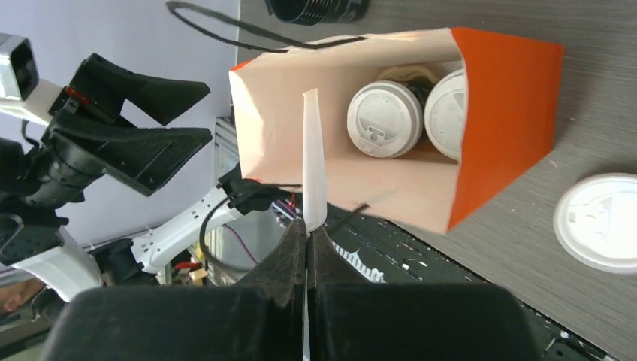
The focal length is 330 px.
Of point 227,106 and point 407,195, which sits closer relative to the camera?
point 407,195

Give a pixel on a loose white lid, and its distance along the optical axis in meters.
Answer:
(601,222), 0.306 meters

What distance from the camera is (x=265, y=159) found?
1.108ft

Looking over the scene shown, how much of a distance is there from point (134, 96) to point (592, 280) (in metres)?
0.545

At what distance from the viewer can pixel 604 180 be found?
30.1cm

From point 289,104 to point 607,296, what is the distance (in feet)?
1.319

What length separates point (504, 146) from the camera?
0.227m

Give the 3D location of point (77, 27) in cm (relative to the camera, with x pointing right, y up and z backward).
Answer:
(-43.1, 28.6, -58.5)

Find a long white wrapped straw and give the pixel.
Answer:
[312, 158]

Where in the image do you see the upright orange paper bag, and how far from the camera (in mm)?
(503, 113), 214 mm

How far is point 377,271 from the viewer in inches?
22.76

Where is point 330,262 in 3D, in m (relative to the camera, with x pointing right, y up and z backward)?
(0.004, -0.022, -0.090)

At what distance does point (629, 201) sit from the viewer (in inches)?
11.42

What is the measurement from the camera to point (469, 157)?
178 millimetres

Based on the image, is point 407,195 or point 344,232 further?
point 344,232

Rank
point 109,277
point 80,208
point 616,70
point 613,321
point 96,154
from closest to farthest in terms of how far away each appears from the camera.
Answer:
point 96,154 → point 616,70 → point 613,321 → point 109,277 → point 80,208

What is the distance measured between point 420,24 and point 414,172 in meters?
0.236

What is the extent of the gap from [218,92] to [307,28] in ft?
1.146

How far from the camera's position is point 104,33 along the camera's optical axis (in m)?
0.616

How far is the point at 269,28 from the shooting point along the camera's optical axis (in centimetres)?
64.9
